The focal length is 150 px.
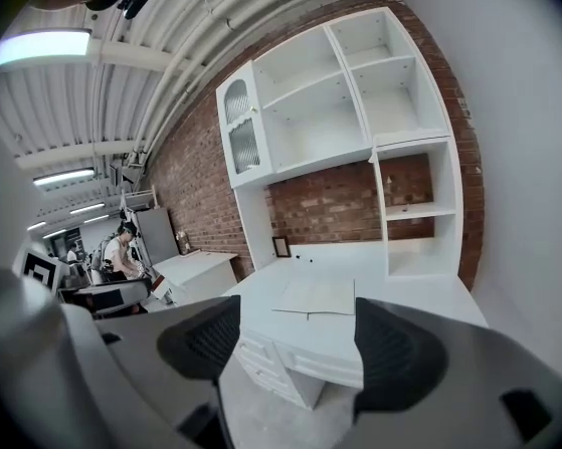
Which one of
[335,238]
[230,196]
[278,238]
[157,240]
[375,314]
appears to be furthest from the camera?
[157,240]

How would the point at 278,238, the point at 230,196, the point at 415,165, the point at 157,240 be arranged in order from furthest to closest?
the point at 157,240 → the point at 230,196 → the point at 278,238 → the point at 415,165

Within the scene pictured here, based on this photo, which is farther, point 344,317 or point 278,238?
point 278,238

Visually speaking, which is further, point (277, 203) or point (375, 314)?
point (277, 203)

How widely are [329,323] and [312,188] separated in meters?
0.739

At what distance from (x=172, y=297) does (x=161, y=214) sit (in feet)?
4.489

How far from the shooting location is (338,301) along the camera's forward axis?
48.2 centimetres

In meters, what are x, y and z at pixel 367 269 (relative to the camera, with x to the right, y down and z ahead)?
(0.397, 0.211, 0.622)

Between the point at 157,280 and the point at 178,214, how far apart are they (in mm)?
1008

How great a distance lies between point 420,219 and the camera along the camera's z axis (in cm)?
61.0

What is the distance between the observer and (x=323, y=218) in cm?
92.3

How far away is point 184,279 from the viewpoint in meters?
1.094

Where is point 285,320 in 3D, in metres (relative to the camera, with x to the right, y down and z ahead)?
(0.009, 0.328, 0.466)

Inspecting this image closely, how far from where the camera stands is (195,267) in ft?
4.392

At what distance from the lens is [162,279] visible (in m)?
1.620

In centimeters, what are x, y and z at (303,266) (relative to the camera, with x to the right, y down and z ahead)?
(12.4, 24.0, 83.7)

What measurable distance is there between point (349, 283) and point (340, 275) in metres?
0.081

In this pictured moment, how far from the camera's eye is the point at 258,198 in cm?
99.1

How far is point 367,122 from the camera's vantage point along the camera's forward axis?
16.52 inches

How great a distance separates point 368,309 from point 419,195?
85.6cm

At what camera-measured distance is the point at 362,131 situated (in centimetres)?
43.9

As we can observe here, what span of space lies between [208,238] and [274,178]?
1331 mm

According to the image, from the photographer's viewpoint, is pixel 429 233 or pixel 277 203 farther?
pixel 277 203
